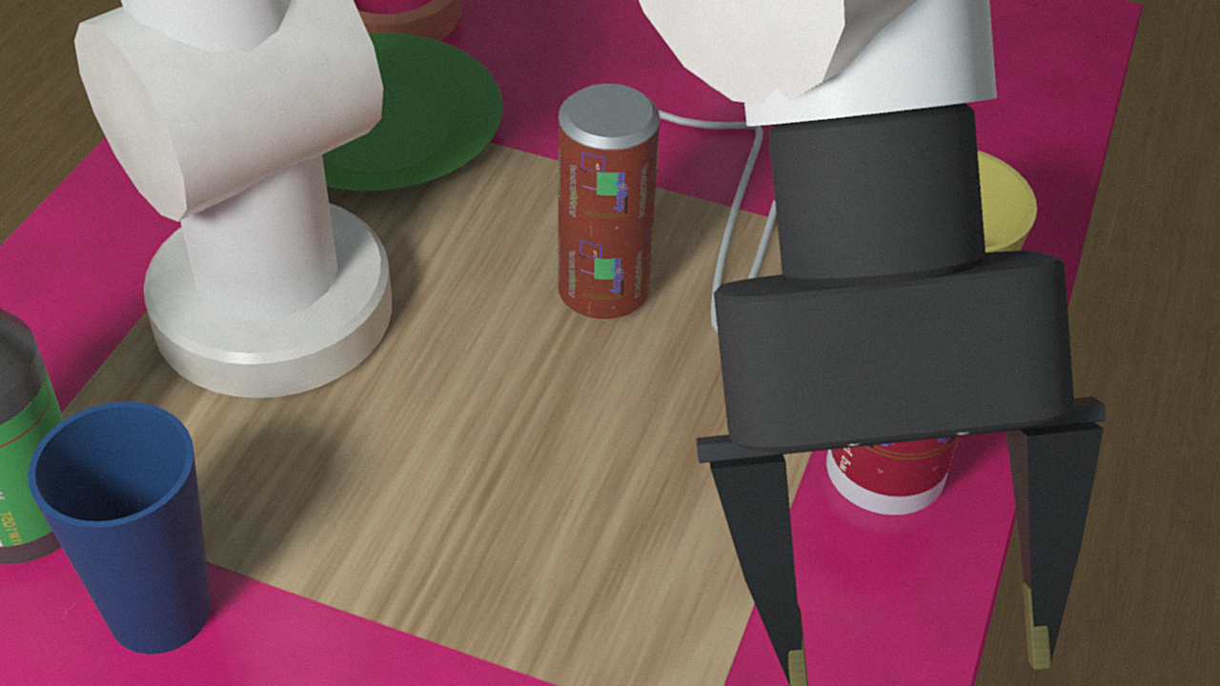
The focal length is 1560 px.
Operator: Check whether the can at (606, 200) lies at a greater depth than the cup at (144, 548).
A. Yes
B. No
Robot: A.
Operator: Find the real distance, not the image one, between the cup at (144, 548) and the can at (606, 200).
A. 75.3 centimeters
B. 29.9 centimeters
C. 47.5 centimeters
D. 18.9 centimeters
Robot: B.
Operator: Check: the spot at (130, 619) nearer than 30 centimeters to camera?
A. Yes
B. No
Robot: B.
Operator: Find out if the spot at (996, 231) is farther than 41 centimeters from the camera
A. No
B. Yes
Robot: B.
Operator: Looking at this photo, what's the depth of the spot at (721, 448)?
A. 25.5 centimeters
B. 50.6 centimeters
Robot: B.
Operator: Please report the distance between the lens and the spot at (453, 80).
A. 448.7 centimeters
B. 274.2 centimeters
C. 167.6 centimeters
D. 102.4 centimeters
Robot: D.
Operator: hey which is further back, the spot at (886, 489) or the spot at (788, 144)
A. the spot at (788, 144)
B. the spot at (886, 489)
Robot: B.
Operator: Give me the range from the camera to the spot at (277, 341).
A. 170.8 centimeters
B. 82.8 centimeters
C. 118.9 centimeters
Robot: B.
